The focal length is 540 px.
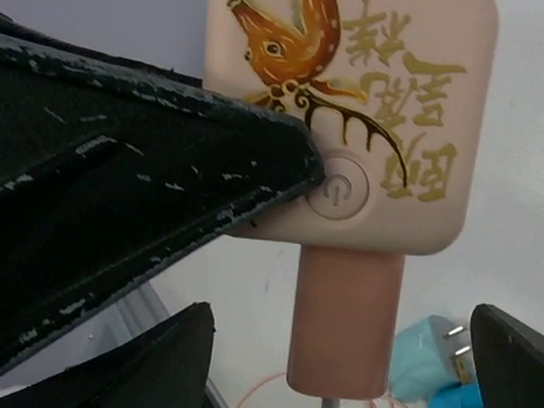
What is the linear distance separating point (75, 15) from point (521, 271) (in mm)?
521

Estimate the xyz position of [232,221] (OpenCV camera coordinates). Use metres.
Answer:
(-0.007, 0.003, 0.098)

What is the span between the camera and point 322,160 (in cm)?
10.1

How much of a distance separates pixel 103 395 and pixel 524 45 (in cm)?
33.3

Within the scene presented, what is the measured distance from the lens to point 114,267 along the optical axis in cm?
9.7

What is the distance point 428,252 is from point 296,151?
3.5 centimetres

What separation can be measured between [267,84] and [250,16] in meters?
0.012

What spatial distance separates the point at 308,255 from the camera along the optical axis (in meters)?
0.120

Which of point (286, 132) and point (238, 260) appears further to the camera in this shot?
point (238, 260)

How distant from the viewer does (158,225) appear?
0.097 metres

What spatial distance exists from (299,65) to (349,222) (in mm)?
31

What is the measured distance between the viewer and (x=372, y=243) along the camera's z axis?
0.351ft

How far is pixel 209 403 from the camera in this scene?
1.644ft

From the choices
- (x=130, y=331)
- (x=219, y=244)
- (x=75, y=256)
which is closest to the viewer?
(x=75, y=256)

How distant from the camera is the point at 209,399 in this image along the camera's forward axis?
1.663 feet

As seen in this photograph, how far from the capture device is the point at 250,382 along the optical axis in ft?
1.543

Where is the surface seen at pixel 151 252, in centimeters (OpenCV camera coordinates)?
(-2.1, 0.9, 9.7)

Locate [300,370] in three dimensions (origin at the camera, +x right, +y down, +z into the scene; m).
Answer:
(0.007, 0.040, 0.126)

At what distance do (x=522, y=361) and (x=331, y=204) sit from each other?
0.049 metres

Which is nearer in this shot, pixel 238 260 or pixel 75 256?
pixel 75 256

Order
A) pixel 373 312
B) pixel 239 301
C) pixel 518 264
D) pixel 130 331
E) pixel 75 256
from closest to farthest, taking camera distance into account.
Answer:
pixel 75 256, pixel 373 312, pixel 518 264, pixel 239 301, pixel 130 331

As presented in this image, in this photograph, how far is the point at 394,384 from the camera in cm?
31.3

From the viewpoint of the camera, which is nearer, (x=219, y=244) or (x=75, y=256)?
(x=75, y=256)
